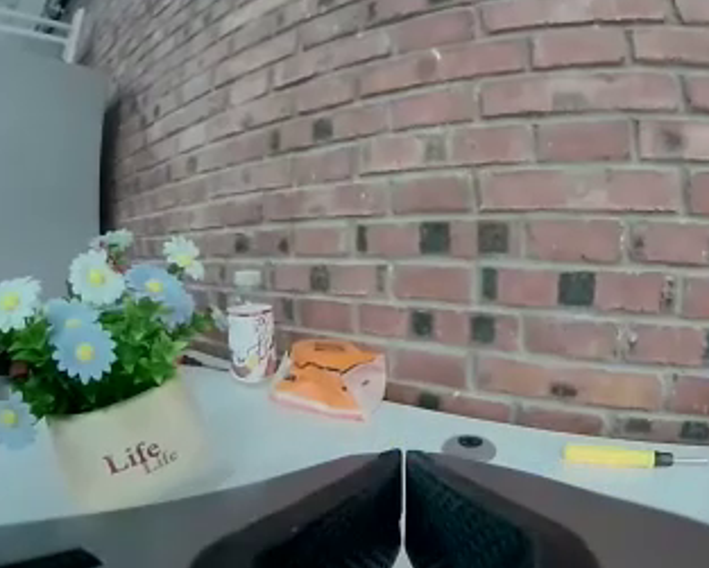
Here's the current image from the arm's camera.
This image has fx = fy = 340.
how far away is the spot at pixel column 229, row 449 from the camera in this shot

Approximately 36.1 centimeters.

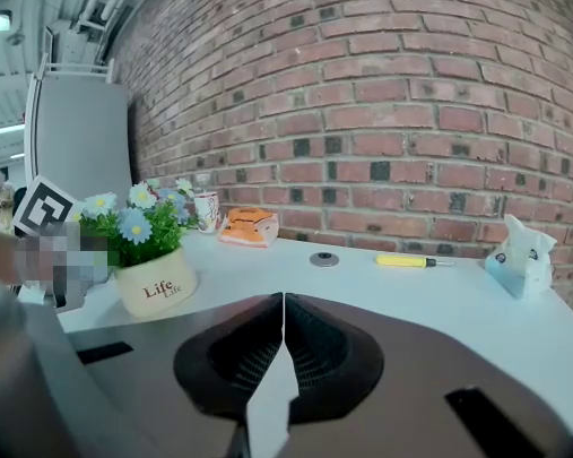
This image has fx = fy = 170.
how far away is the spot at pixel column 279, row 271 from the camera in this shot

Approximately 31.2 centimeters.

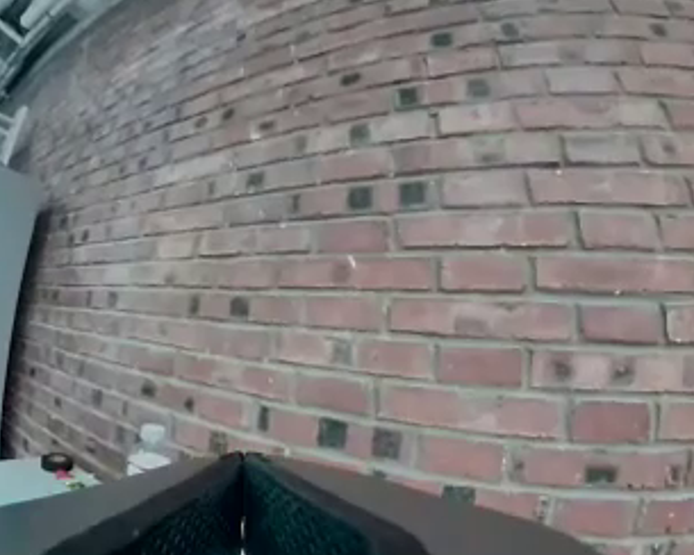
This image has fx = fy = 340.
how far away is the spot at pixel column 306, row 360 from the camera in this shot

Approximately 50.2 centimeters.

